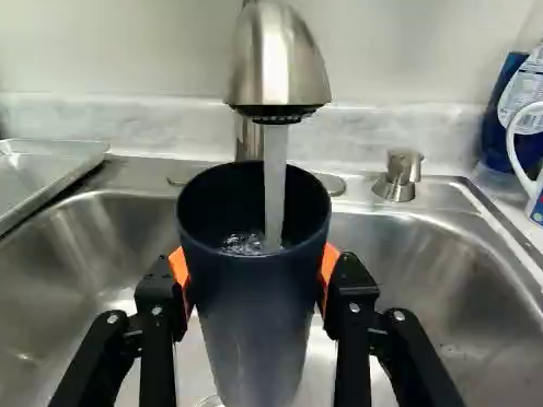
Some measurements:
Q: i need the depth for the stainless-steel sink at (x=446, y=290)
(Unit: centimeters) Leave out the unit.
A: 32.1
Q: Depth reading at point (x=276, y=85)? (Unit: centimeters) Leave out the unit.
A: 11.1
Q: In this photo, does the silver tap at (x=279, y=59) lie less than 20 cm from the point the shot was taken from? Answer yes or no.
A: yes
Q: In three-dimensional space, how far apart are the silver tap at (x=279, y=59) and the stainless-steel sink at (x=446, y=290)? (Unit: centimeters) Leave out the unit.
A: 33.1
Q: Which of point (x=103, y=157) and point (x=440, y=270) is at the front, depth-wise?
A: point (x=440, y=270)
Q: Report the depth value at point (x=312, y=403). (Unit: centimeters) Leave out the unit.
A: 33.3
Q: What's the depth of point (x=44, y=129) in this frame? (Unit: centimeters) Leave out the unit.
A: 44.7
